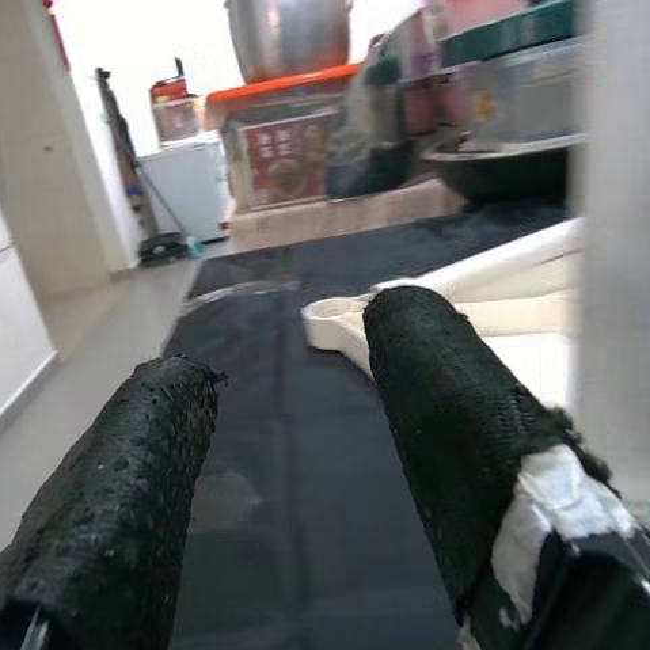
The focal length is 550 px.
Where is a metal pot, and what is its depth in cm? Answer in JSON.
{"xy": [281, 37], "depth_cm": 121.2}
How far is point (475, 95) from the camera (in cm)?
96.2
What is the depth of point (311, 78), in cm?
117.6
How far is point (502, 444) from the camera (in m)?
0.063
